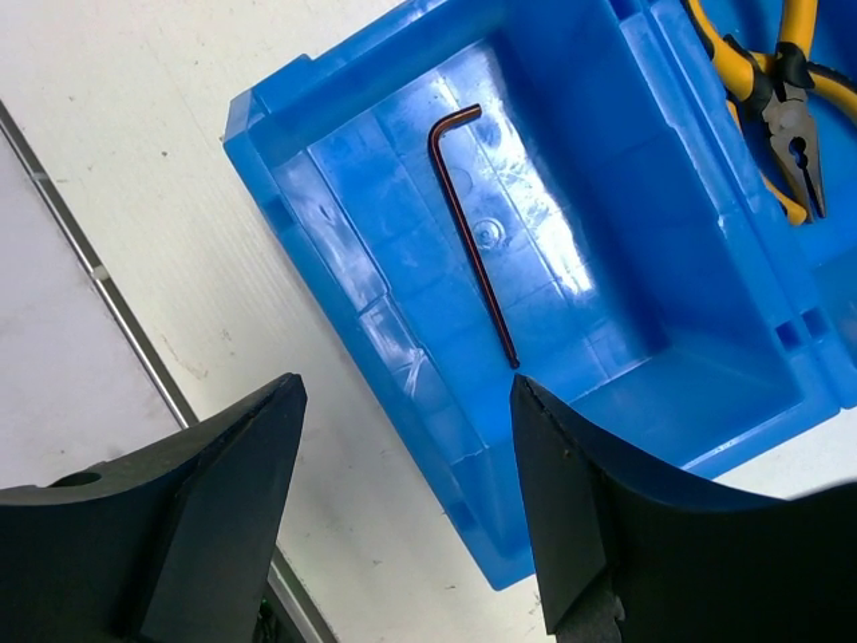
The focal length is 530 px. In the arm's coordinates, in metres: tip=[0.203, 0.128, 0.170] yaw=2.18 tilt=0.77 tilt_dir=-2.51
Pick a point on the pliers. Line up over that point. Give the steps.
Pliers: pixel (784, 95)
Where the gripper would land: (424, 326)
Offset right in the image ≈ 0.181 m
Offset up in the image ≈ 0.123 m
Image right, in the arm's axes = (cos(yaw), sin(yaw)) = (cos(2.18), sin(2.18)) = (-0.572, 0.820)
Image up, in the arm's axes = (-sin(yaw), cos(yaw)) = (-0.820, -0.572)
Move = offset right × image right + offset up × image up = 0.181 × (-0.572, 0.820) + 0.123 × (-0.820, -0.572) = (-0.204, 0.078) m
Goal = tip + move = (0.203, 0.128) + (-0.204, 0.078) = (-0.001, 0.206) m
Distance to move = √((-0.204)² + 0.078²) = 0.218 m
Lined up before the move (within 0.02 m)? 0.218 ≥ 0.02, so no
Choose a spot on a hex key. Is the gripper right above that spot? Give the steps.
Hex key: pixel (466, 229)
Where the gripper would land: (424, 326)
Offset right in the image ≈ 0.023 m
Offset up in the image ≈ 0.056 m
Image right, in the arm's axes = (cos(yaw), sin(yaw)) = (cos(2.18), sin(2.18)) = (-0.572, 0.820)
Image up, in the arm's axes = (-sin(yaw), cos(yaw)) = (-0.820, -0.572)
Move = offset right × image right + offset up × image up = 0.023 × (-0.572, 0.820) + 0.056 × (-0.820, -0.572) = (-0.059, -0.013) m
Goal = tip + move = (0.203, 0.128) + (-0.059, -0.013) = (0.144, 0.115) m
Distance to move = √((-0.059)² + (-0.013)²) = 0.060 m
Lined up (within 0.02 m)? 0.060 ≥ 0.02, so no
